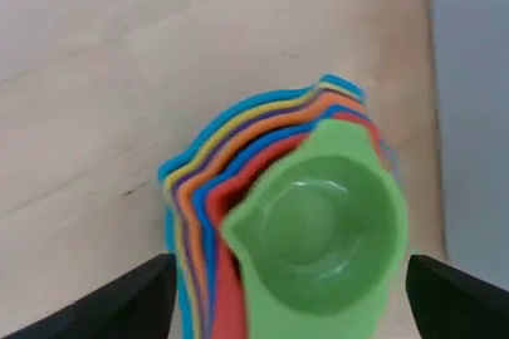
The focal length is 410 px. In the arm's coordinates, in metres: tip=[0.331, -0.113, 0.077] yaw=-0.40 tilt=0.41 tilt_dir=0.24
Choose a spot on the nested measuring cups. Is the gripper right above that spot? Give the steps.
Nested measuring cups: at (285, 240)
Going straight down, the gripper lands at: (272, 259)
Offset right in the image ≈ 0.006 m
Offset up in the image ≈ 0.005 m
Image right, in the arm's axes = (cos(yaw), sin(yaw)) = (cos(-0.40), sin(-0.40)) = (0.921, -0.389)
Image up, in the arm's axes = (-sin(yaw), cos(yaw)) = (0.389, 0.921)
Move = offset right * image right + offset up * image up = 0.006 * (0.921, -0.389) + 0.005 * (0.389, 0.921) = (0.007, 0.002) m
Target = tip + move = (0.331, -0.113) + (0.007, 0.002) = (0.338, -0.111) m
Distance to move = sqrt(0.007^2 + 0.002^2) = 0.007 m
Lined up (within 0.02 m)? 0.007 < 0.02, so yes
